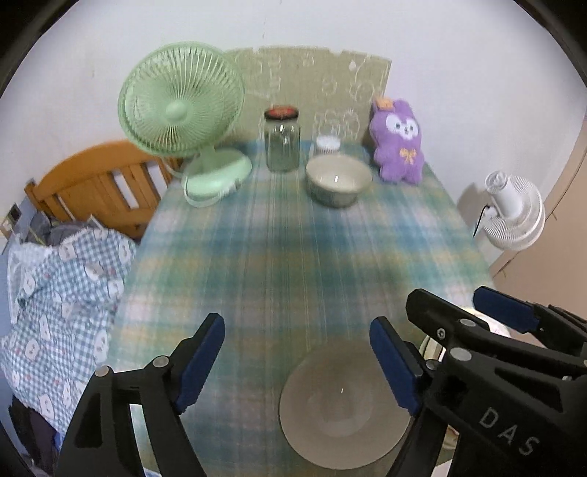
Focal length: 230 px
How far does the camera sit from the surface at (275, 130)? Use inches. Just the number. 15.8
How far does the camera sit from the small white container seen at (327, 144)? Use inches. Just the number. 17.4
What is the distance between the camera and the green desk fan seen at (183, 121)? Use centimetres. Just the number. 27.1
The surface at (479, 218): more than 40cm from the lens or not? yes
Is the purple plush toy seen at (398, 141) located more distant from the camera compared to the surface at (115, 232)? no
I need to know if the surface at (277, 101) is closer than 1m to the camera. yes
